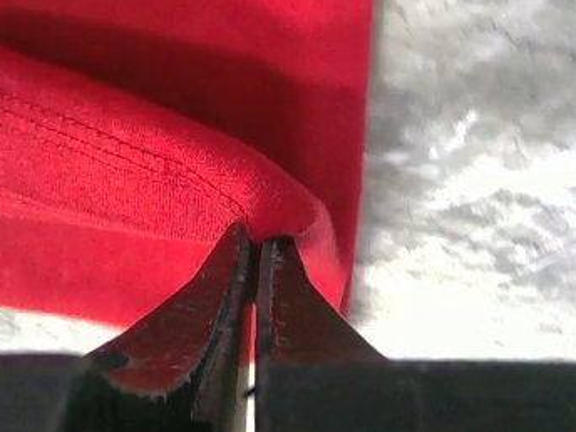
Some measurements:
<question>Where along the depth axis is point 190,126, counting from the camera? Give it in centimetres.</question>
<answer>About 15.2 cm.</answer>
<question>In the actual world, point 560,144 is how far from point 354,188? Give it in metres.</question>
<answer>About 0.057 m.</answer>
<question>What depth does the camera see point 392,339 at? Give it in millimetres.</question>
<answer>About 248 mm.</answer>
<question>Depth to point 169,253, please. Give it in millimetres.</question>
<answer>About 203 mm.</answer>
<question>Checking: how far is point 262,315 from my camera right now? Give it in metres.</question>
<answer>About 0.095 m.</answer>
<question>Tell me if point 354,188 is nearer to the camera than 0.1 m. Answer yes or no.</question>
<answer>No.</answer>
